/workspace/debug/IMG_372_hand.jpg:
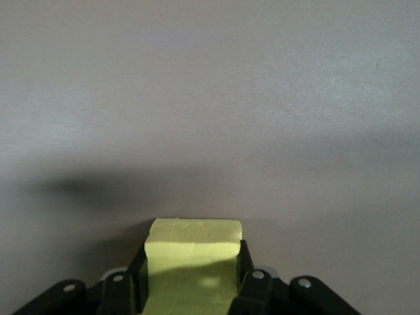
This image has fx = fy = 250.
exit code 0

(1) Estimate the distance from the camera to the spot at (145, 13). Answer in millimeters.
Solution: approx. 184 mm
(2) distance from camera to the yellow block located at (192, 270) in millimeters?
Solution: approx. 135 mm
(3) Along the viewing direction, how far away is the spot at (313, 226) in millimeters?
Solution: approx. 190 mm
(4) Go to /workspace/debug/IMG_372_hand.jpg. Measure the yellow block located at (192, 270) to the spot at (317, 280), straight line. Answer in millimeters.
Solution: approx. 62 mm
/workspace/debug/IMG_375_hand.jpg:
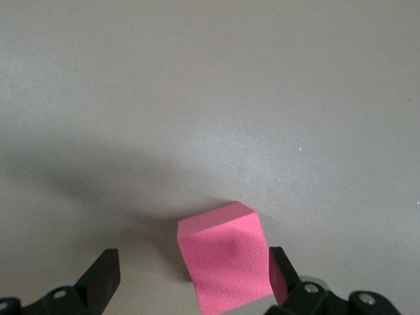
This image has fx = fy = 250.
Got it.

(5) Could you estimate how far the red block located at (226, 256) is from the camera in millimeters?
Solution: approx. 185 mm
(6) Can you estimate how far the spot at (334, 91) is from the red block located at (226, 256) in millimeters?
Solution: approx. 186 mm
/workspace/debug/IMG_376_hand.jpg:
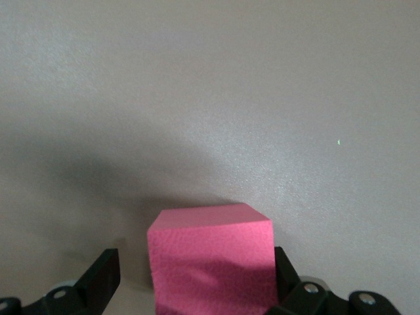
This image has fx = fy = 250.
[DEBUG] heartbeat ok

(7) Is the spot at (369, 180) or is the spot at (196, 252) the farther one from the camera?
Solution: the spot at (369, 180)
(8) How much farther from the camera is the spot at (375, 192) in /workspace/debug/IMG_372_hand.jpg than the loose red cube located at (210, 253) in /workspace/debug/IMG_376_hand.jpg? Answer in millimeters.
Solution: 69 mm
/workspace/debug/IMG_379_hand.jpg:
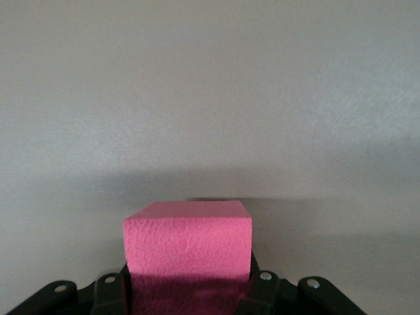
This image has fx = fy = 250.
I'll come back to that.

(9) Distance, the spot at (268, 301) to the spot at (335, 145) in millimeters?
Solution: approx. 119 mm
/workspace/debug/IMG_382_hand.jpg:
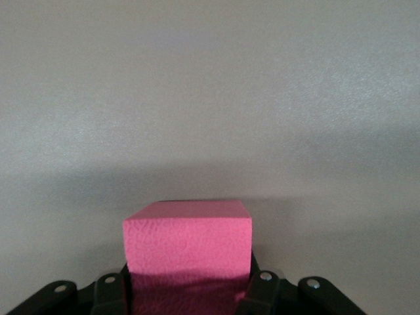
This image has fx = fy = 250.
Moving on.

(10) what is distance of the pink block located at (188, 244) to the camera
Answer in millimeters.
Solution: approx. 116 mm
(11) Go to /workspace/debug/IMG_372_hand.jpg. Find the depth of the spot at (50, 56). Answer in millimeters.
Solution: approx. 188 mm
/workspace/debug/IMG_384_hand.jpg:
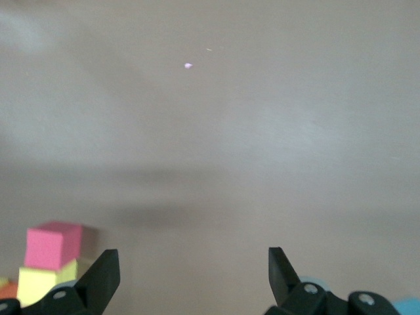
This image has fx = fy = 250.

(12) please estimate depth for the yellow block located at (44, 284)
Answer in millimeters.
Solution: approx. 400 mm
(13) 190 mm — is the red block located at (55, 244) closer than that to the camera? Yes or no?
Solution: no
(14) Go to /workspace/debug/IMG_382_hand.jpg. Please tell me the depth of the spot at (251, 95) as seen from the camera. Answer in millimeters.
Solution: approx. 164 mm
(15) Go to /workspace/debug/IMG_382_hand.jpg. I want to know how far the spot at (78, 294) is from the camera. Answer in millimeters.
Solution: approx. 107 mm
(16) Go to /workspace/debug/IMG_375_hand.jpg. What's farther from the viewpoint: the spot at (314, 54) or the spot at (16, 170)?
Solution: the spot at (314, 54)
